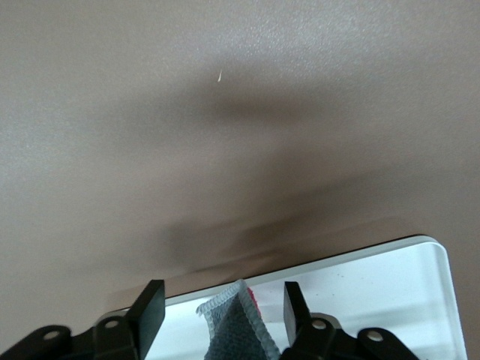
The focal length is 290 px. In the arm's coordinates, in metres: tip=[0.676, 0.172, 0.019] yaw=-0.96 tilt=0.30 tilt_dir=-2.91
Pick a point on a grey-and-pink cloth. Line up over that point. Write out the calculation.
Grey-and-pink cloth: pixel (235, 330)
Going straight down, the gripper lands at: (231, 264)
Gap right in the picture ~ 0.010 m
Gap up in the picture ~ -0.003 m
Picture right, in the arm's axes = (cos(yaw), sin(yaw)) = (cos(-0.96), sin(-0.96)) = (0.574, -0.819)
Picture up, in the arm's axes = (-sin(yaw), cos(yaw)) = (0.819, 0.574)
Move = gap right * picture right + gap up * picture up = 0.010 * (0.574, -0.819) + (-0.003) * (0.819, 0.574) = (0.003, -0.010) m
Target = tip + move = (0.676, 0.172) + (0.003, -0.010) = (0.679, 0.162) m
Length of the move = sqrt(0.003**2 + (-0.010)**2) = 0.010 m
Lined up before moving (within 0.02 m)? 0.010 < 0.02, so yes
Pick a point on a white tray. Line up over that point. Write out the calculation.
White tray: pixel (390, 280)
Going straight down, the gripper lands at: (231, 264)
Gap right in the picture ~ 0.099 m
Gap up in the picture ~ -0.003 m
Picture right, in the arm's axes = (cos(yaw), sin(yaw)) = (cos(-0.96), sin(-0.96)) = (0.574, -0.819)
Picture up, in the arm's axes = (-sin(yaw), cos(yaw)) = (0.819, 0.574)
Move = gap right * picture right + gap up * picture up = 0.099 * (0.574, -0.819) + (-0.003) * (0.819, 0.574) = (0.054, -0.083) m
Target = tip + move = (0.676, 0.172) + (0.054, -0.083) = (0.730, 0.089) m
Length of the move = sqrt(0.054**2 + (-0.083)**2) = 0.099 m
Lined up before moving (within 0.02 m)? 0.099 >= 0.02, so no
